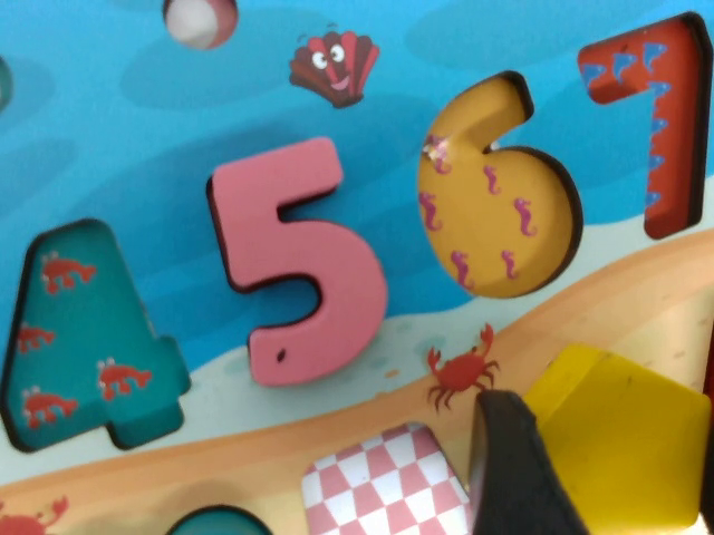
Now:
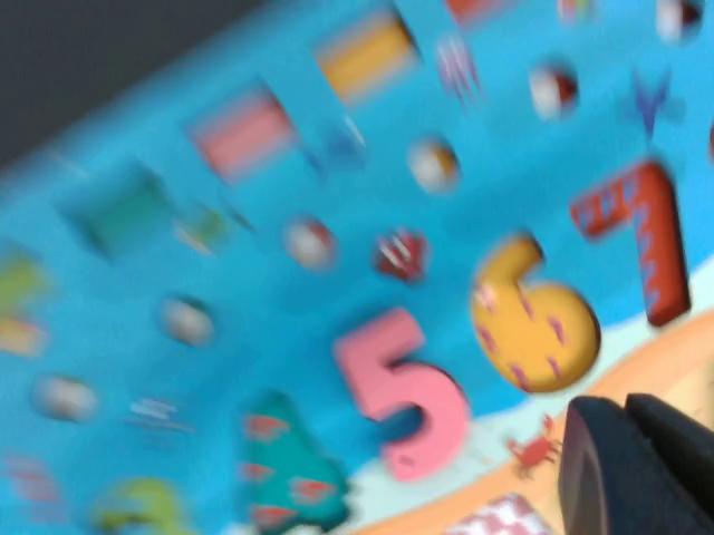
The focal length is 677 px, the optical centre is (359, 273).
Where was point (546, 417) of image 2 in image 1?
[486, 330]
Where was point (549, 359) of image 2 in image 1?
[505, 253]
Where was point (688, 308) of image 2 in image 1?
[696, 221]
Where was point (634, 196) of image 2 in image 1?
[658, 61]
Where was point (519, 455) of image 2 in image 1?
[439, 374]
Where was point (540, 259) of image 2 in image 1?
[524, 115]
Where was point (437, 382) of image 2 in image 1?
[351, 254]
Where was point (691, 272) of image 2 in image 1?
[707, 176]
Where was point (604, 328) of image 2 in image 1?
[586, 225]
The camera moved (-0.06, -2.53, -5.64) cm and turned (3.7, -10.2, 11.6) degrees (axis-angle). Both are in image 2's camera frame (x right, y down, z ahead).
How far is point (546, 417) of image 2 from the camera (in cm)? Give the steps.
In image 1: (486, 330)
Lens distortion: small
Corrected for the turn = (486, 330) rotated by (-3.7, 10.2, -11.6) degrees = (631, 337)
Parallax in x = 631 - 546 = 85 px
Pixels from centre = 631 - 359 = 272 px
Depth = (focal length * move right - pixels from centre * move ahead) / parallax = (677 * (-0.06) - 272 * (-5.64)) / 85 = (-40.62 - (-1534.08)) / 85 = 1493.46 / 85 = 17.6 cm
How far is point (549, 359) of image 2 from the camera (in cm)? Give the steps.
In image 1: (505, 253)
Lens distortion: small
Corrected for the turn = (505, 253) rotated by (-3.7, 10.2, -11.6) degrees = (633, 253)
Parallax in y = 253 - 359 = -106 px
Pixels from centre = 253 - 273 = -20 px
Depth = (focal length * move down - pixels from centre * move ahead) / parallax = (677 * (-2.53) - (-20) * (-5.64)) / (-106) = (-1712.81 - 112.8) / (-106) = -1825.61 / (-106) = 17.2 cm
